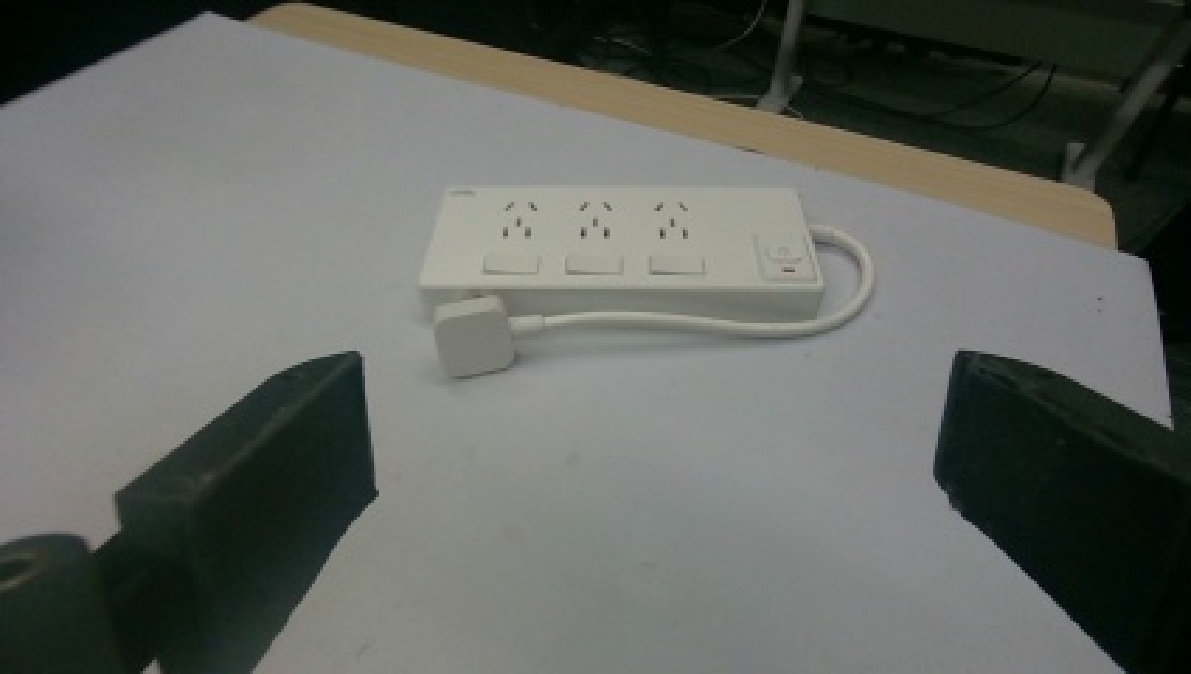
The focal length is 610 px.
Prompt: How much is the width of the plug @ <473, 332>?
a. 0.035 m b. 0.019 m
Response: a.

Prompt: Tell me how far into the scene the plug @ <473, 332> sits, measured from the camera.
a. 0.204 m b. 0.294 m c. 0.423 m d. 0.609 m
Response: b.

